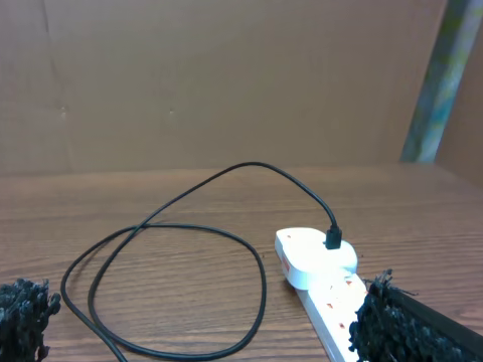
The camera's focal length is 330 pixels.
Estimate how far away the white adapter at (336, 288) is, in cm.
32.0
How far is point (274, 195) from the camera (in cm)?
54.4
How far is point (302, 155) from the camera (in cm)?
65.4
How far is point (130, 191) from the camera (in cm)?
55.2
